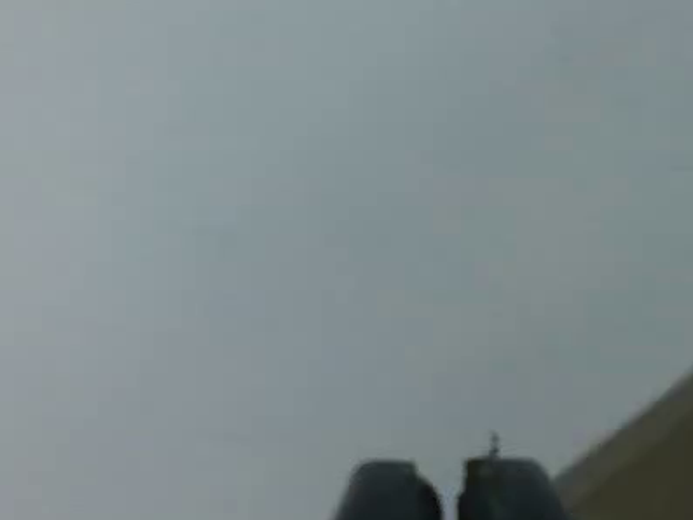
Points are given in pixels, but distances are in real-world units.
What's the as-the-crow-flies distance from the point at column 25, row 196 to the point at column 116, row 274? 45 millimetres
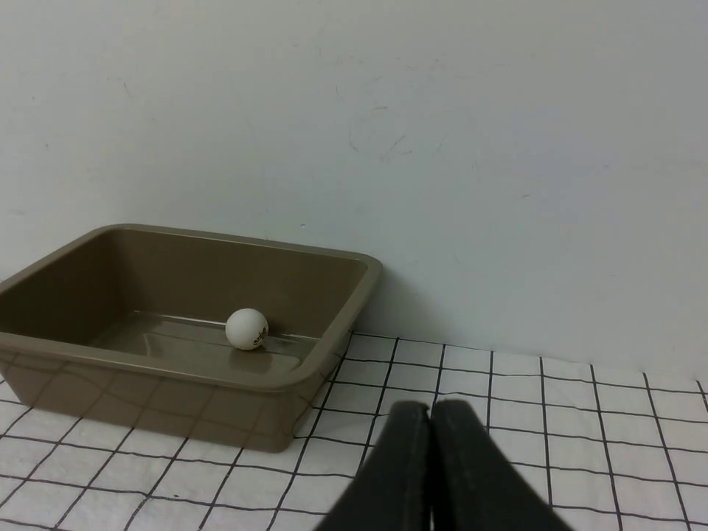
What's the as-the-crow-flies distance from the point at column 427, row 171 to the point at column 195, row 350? 290 millimetres
